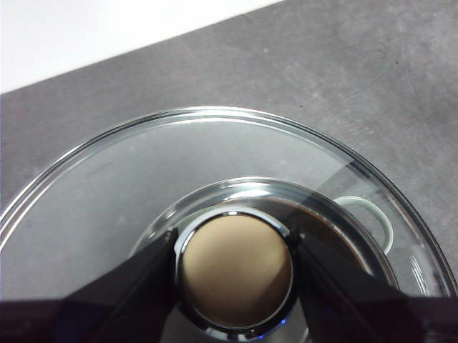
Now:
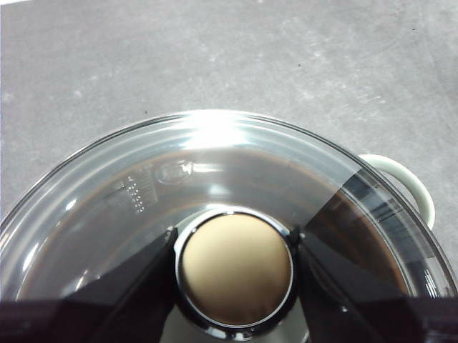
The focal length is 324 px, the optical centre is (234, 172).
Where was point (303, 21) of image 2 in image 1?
[302, 65]
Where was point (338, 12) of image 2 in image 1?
[331, 53]
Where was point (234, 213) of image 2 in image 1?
moved
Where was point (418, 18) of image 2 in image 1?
[400, 52]
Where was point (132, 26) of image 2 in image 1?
[165, 84]
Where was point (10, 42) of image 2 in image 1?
[72, 107]
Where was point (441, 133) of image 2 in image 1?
[420, 156]
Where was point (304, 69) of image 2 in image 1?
[305, 109]
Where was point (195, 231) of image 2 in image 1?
moved
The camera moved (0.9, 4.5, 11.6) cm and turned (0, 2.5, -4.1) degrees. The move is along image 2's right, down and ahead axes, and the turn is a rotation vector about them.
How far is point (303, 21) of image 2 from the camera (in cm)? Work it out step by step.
Match in image 1: (302, 65)
Lens distortion: small
With the camera's turn undone = (302, 65) rotated by (0, -2.5, 4.1) degrees = (295, 71)
Disparity in y = 71 - 21 = 50 px
Pixels from centre = 71 - 172 = -101 px
Depth = (focal length · move down - pixels from centre · move ahead) / disparity = (324 · 4.5 - (-101) · 11.6) / 50 = (1458 - (-1171.6)) / 50 = 2629.6 / 50 = 52.6 cm
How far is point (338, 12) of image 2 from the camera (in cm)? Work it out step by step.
Match in image 1: (331, 53)
Lens distortion: small
With the camera's turn undone = (331, 53) rotated by (0, -2.5, 4.1) degrees = (324, 61)
Disparity in y = 61 - 12 = 49 px
Pixels from centre = 61 - 172 = -111 px
Depth = (focal length · move down - pixels from centre · move ahead) / disparity = (324 · 4.5 - (-111) · 11.6) / 49 = (1458 - (-1287.6)) / 49 = 2745.6 / 49 = 56.0 cm
